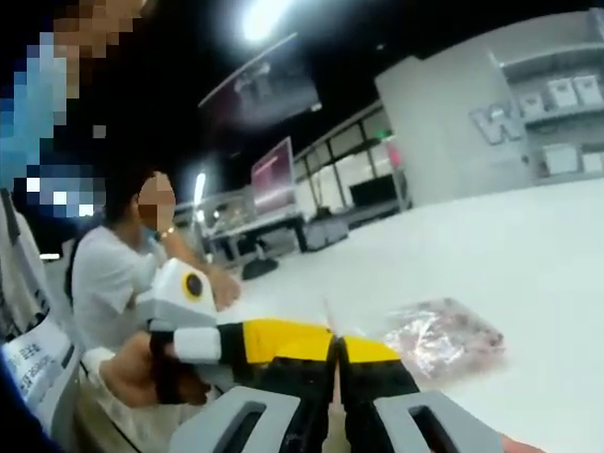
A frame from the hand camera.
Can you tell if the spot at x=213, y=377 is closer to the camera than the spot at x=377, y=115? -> yes
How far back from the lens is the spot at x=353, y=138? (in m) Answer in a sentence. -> In camera coordinates, the spot at x=353, y=138 has a depth of 3.92 metres.
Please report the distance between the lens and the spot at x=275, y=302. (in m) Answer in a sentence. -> In this image, the depth of the spot at x=275, y=302 is roughly 0.37 metres.
